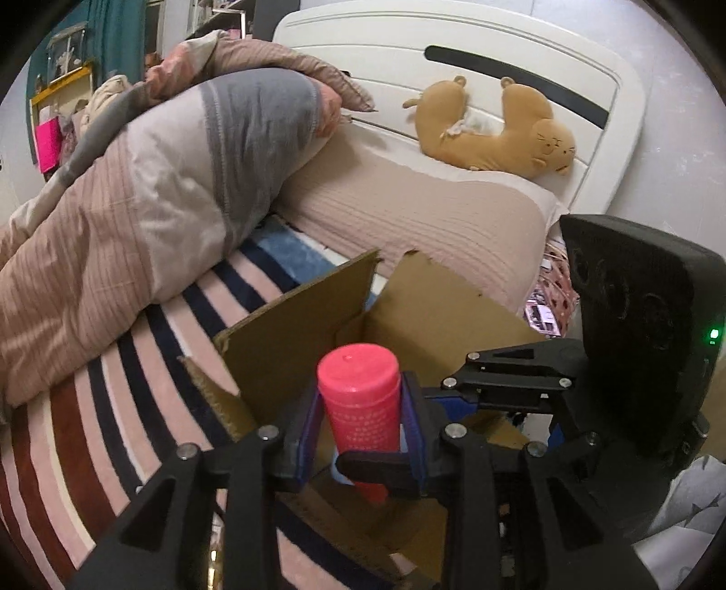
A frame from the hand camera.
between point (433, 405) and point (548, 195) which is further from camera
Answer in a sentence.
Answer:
Between point (433, 405) and point (548, 195), the object deeper in the scene is point (548, 195).
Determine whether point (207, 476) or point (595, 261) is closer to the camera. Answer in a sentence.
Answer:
Between point (207, 476) and point (595, 261), the one that comes first in depth is point (207, 476).
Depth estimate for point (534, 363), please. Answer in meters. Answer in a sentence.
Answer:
From where the picture was taken, point (534, 363) is about 0.132 m away.
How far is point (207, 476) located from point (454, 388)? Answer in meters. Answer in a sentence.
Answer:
Measured point to point, point (207, 476) and point (454, 388) are 0.117 m apart.
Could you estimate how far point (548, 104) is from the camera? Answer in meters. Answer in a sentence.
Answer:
The camera sees point (548, 104) at a depth of 0.387 m.
